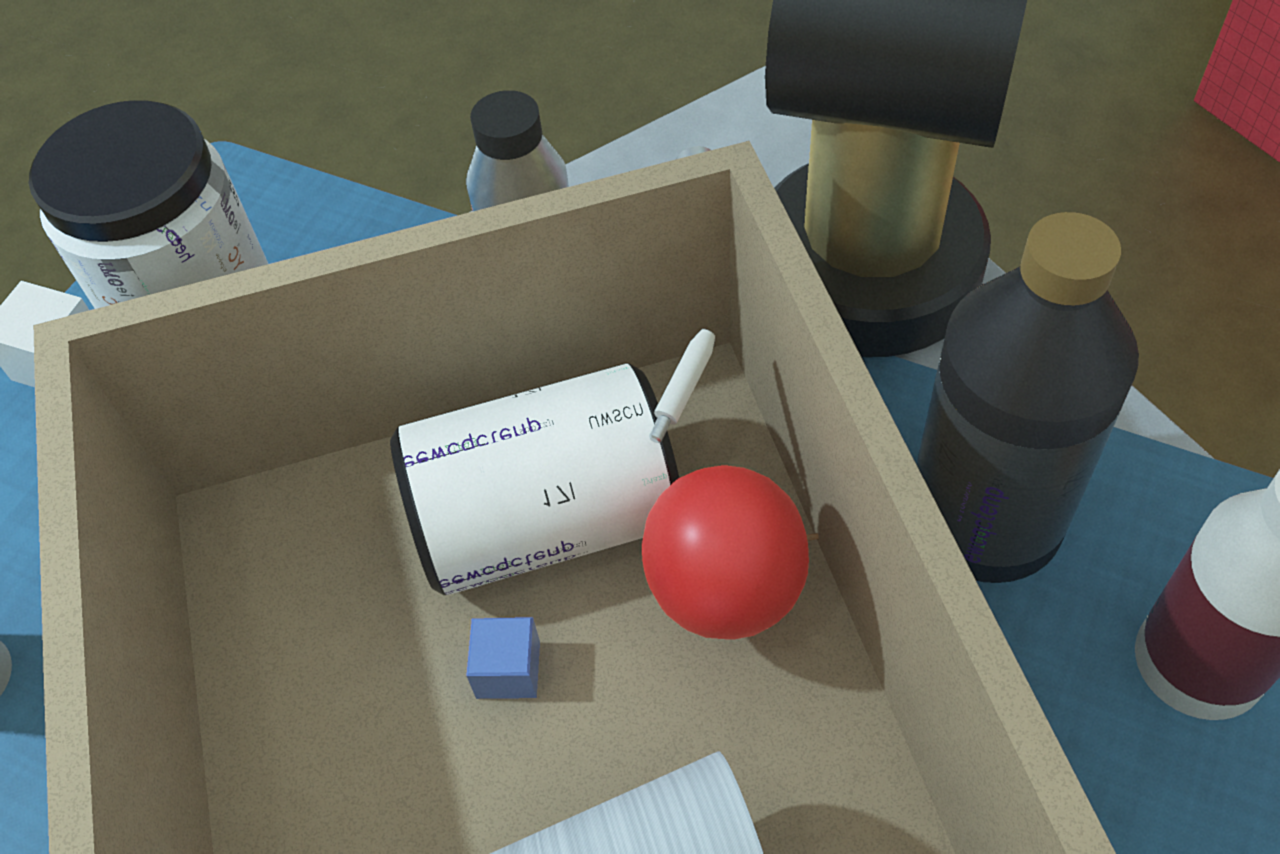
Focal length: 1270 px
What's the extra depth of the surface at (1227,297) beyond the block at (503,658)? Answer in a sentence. The depth offset of the surface at (1227,297) relative to the block at (503,658) is 114.3 cm.
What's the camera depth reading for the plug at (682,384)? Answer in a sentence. Seen from the camera, the plug at (682,384) lies at a depth of 51.1 cm.
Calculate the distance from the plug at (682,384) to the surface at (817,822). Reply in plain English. Straight-line distance, the plug at (682,384) to the surface at (817,822): 17.9 cm.
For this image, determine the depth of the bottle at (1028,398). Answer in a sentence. From where the picture was taken, the bottle at (1028,398) is about 44.3 cm away.
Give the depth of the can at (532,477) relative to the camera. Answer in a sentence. The can at (532,477) lies at roughly 50.4 cm from the camera.
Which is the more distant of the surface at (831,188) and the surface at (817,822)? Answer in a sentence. Of the surface at (831,188) and the surface at (817,822), the more distant from the viewpoint is the surface at (831,188).
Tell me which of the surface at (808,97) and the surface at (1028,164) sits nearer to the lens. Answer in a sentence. Of the surface at (808,97) and the surface at (1028,164), the one in front from the camera's view is the surface at (808,97).
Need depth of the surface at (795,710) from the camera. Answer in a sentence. Along the camera's viewing axis, the surface at (795,710) is 51.5 cm out.
